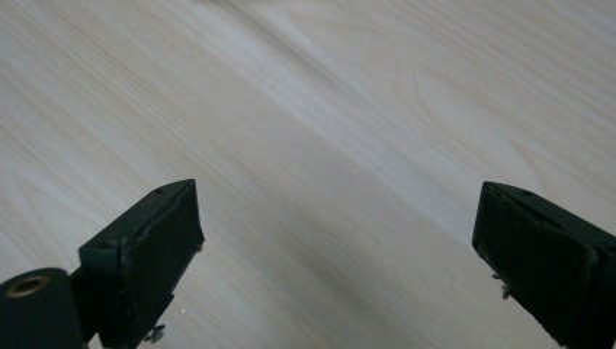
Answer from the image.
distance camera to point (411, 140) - 18 cm
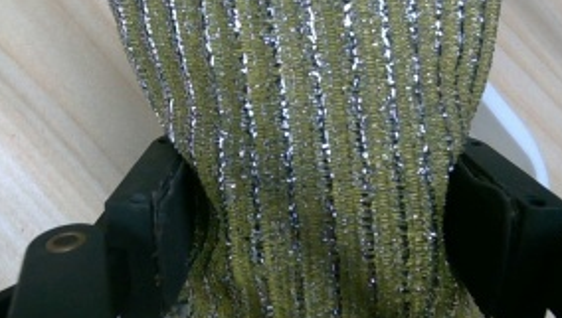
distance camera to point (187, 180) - 8 cm
